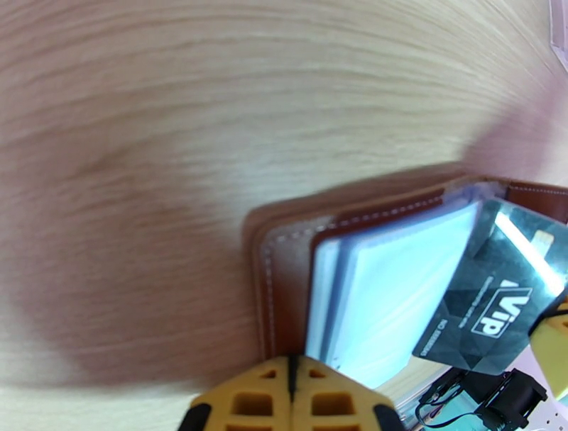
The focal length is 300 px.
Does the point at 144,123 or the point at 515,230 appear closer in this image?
the point at 144,123

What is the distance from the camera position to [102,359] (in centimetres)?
6.0

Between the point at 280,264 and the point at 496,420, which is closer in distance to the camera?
the point at 280,264

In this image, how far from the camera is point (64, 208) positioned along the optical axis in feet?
0.135

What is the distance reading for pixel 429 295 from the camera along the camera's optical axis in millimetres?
94

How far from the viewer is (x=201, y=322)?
0.068 m

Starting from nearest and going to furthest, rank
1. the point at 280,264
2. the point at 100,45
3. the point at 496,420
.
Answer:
1. the point at 100,45
2. the point at 280,264
3. the point at 496,420

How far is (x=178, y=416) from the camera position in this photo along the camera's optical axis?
0.088 metres

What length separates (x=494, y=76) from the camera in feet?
0.240

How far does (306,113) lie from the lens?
2.11 inches

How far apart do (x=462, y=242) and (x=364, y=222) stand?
0.152 ft

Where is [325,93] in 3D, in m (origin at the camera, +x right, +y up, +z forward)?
(0.008, 0.024, 0.053)

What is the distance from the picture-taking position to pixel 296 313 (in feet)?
0.239

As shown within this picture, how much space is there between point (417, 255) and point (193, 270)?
0.057m

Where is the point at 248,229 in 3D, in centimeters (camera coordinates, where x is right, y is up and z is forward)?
(-0.8, -0.2, 6.1)

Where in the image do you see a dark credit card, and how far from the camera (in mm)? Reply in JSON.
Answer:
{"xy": [490, 305], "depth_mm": 92}

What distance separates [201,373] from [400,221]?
2.82 inches

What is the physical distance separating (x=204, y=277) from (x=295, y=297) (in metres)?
0.022
